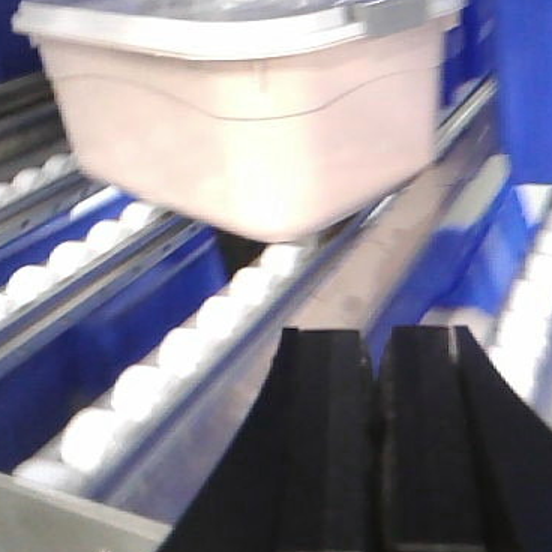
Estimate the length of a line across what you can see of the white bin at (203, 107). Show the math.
Physical size ≈ 29.8 cm
Opposite edges: (60, 112), (439, 101)
Apparent size = √((439 - 60)² + (112 - 101)²) = 379 px
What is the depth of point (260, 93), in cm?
43.1
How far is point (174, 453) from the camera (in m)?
0.321
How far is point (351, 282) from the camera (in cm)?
42.2
